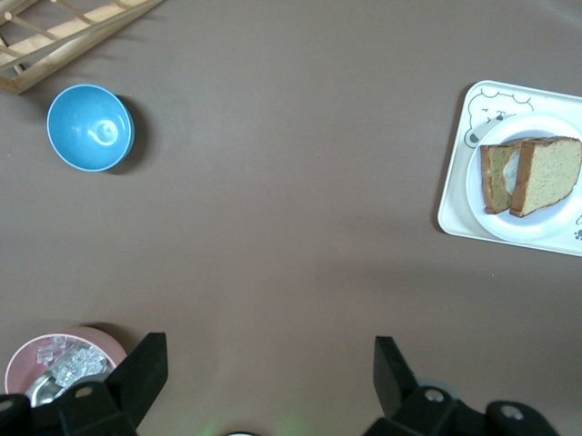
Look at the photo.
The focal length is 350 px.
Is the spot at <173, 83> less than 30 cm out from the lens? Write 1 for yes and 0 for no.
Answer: 0
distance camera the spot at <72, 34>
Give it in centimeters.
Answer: 53.2 cm or so.
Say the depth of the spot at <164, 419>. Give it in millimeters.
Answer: Approximately 690 mm.
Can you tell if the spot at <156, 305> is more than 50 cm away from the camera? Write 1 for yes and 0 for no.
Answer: 1
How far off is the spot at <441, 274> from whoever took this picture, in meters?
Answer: I'd estimate 0.646 m.
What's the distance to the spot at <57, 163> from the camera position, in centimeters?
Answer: Roughly 61.5 cm from the viewpoint.
